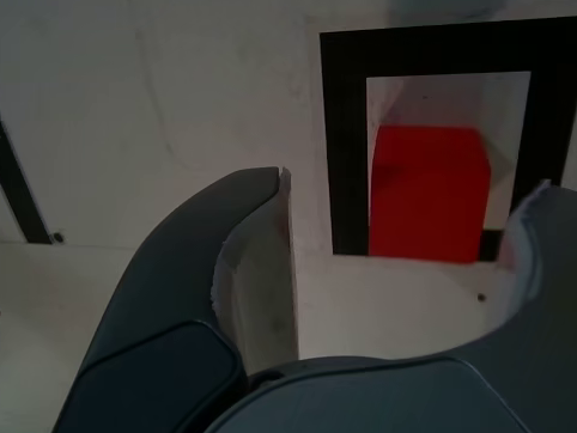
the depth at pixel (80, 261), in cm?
28.1 centimetres
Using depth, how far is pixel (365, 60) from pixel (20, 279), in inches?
10.2 inches
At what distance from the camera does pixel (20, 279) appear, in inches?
11.9 inches
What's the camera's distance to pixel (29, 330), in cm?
32.9 centimetres
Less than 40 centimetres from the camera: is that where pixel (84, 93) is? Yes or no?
Yes
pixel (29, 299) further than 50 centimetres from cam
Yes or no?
No
